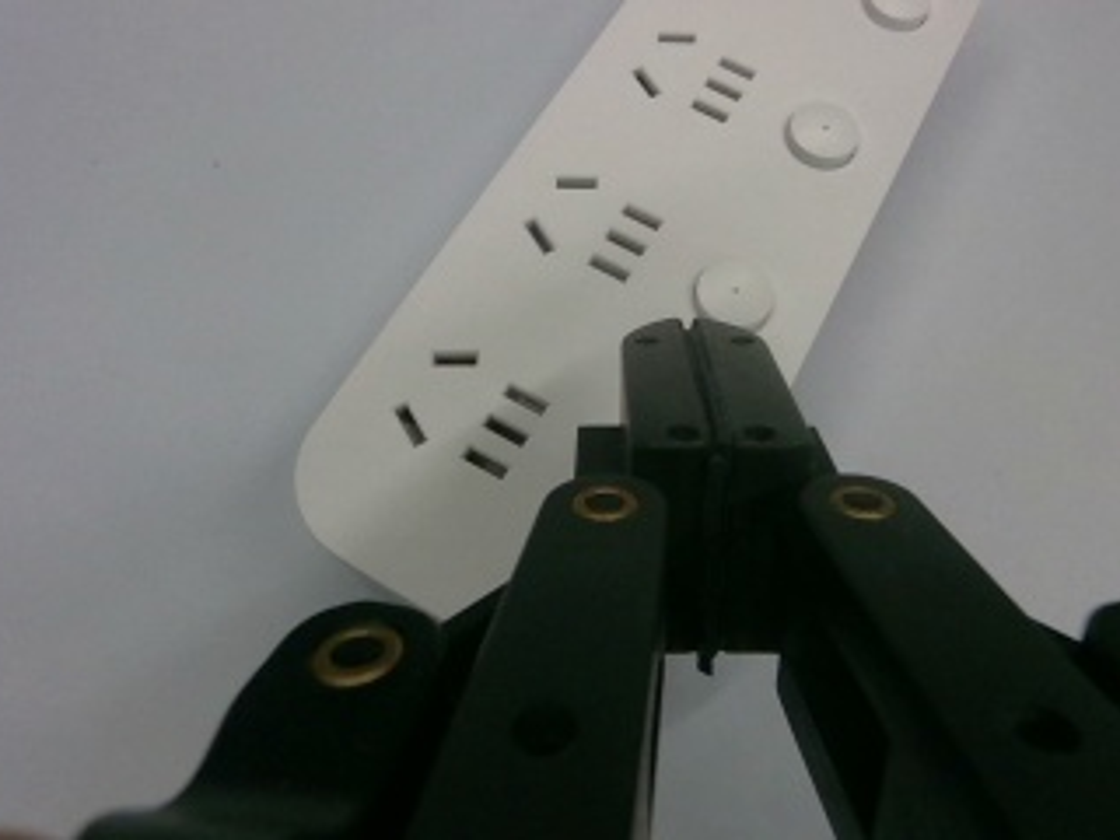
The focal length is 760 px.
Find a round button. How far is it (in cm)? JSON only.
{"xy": [820, 124], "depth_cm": 15.1}
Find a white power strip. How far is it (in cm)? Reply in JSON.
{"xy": [680, 197], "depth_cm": 14.5}
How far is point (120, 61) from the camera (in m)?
0.184
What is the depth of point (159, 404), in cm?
15.7
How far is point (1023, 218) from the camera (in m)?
0.188
